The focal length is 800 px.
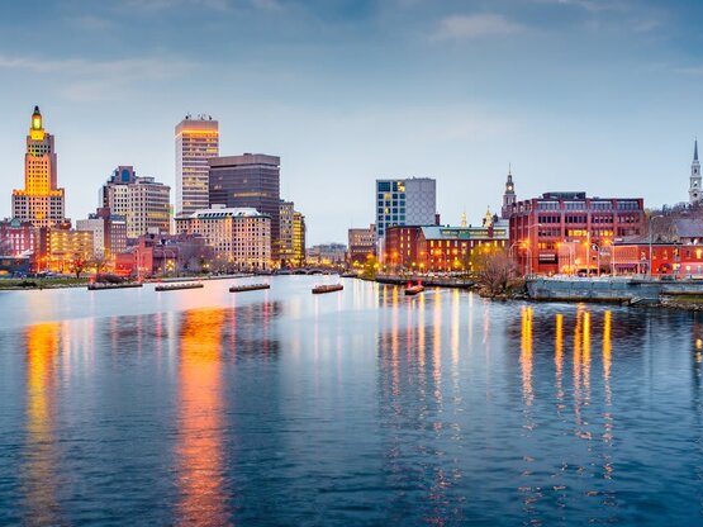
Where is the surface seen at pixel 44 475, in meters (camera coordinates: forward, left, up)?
(28.14, 10.94, -7.57)

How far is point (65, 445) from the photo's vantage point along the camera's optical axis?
32.3 metres

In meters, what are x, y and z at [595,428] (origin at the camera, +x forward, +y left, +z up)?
(35.09, -10.68, -7.23)

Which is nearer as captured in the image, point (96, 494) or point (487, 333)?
point (96, 494)

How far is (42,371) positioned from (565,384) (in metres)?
33.1

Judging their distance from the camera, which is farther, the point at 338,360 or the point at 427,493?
the point at 338,360

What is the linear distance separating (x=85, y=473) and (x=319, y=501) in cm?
895

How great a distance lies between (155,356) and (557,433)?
114 ft

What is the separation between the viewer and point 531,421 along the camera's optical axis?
36.6m

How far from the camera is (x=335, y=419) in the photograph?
37147mm

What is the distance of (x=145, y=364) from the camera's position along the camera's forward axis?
181 feet

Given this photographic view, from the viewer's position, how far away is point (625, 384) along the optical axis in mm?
46152

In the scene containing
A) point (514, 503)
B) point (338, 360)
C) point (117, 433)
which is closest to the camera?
point (514, 503)

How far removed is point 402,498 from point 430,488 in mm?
1449

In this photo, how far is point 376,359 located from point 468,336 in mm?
17409

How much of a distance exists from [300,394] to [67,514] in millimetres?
19941

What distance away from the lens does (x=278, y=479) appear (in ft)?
91.5

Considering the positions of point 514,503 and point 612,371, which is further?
point 612,371

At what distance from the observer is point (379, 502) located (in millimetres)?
25654

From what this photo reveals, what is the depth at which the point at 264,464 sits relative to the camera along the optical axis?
29.7m

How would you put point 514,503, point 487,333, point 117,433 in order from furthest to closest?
point 487,333 → point 117,433 → point 514,503

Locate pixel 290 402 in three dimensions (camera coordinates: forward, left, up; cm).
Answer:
(4106, 314, -717)

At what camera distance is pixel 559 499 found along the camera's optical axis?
26017 millimetres
